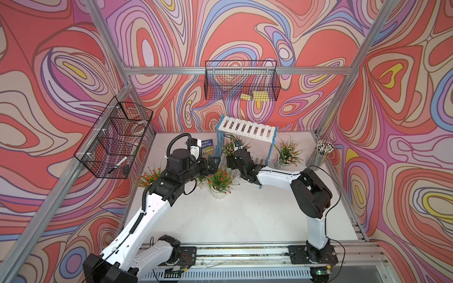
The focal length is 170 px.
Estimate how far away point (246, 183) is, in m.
0.955
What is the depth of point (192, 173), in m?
0.607
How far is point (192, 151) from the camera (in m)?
0.645
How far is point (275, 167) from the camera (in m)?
1.037
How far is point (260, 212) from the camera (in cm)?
87.6
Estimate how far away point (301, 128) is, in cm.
126.4
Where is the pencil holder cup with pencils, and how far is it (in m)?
(321, 149), 0.903 m
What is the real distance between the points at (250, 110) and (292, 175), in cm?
67.5
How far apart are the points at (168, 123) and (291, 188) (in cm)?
95.5
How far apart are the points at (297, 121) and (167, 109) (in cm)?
89.0
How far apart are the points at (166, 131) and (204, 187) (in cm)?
55.5
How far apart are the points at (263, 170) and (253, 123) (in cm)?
29.0
